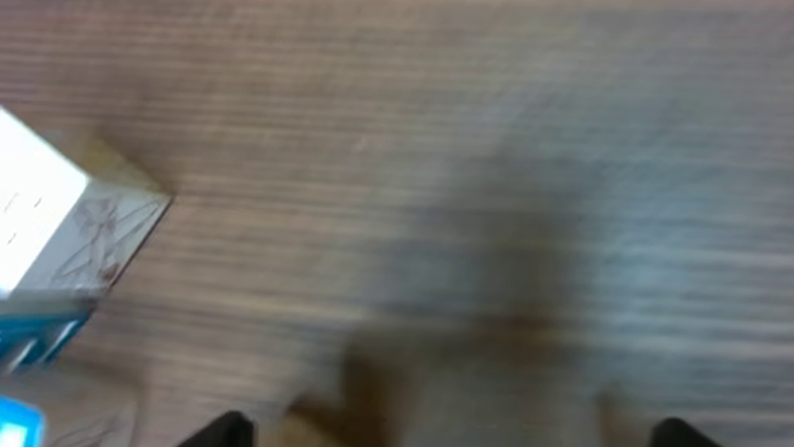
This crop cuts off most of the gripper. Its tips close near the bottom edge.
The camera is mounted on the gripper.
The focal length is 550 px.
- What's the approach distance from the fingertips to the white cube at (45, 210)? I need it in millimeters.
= 37
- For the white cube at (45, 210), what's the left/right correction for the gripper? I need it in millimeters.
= 90 left
